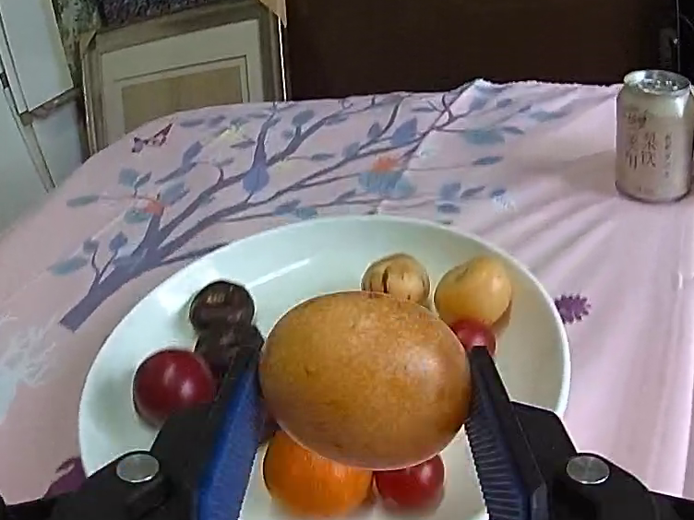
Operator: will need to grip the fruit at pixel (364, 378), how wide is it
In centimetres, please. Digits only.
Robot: 4.2
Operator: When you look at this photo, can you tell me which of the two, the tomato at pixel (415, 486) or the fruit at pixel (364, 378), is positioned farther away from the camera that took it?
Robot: tomato
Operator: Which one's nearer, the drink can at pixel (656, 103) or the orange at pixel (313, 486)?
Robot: orange
